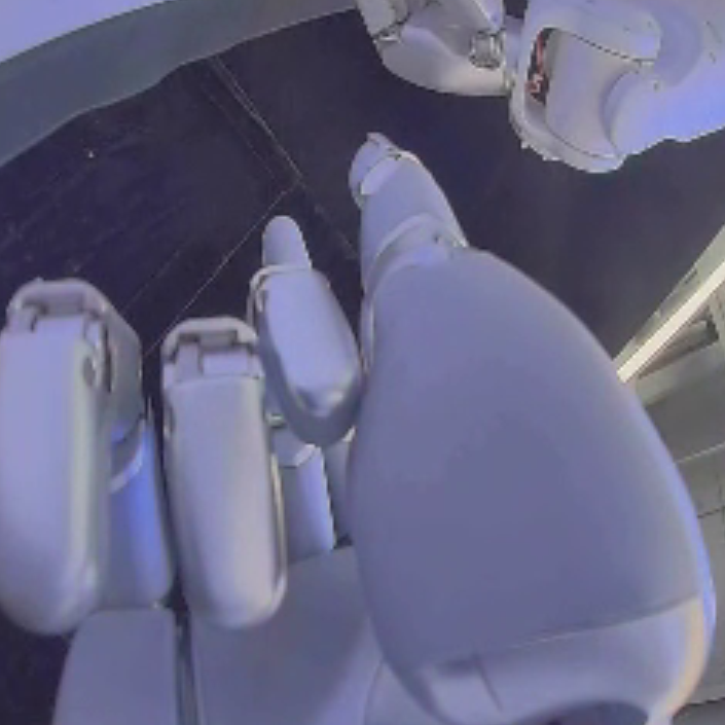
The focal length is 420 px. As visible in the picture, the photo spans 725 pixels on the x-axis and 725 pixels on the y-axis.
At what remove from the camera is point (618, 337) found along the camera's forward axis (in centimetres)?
113.8

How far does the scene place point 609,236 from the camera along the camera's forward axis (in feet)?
3.091

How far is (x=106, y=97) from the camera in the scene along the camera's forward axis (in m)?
0.228

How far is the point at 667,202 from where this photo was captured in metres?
0.836

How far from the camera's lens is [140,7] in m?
0.190

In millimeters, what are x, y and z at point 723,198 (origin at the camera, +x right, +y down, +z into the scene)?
(934, -314, 778)

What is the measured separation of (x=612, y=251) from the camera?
96.9 cm

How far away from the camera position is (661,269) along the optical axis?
3.155 feet

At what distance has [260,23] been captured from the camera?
0.338 metres

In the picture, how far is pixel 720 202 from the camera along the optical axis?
786 mm

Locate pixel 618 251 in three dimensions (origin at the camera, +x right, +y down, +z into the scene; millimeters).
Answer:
(688, -226, 961)

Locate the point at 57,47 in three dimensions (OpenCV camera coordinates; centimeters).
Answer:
(-16.6, -12.5, 16.0)
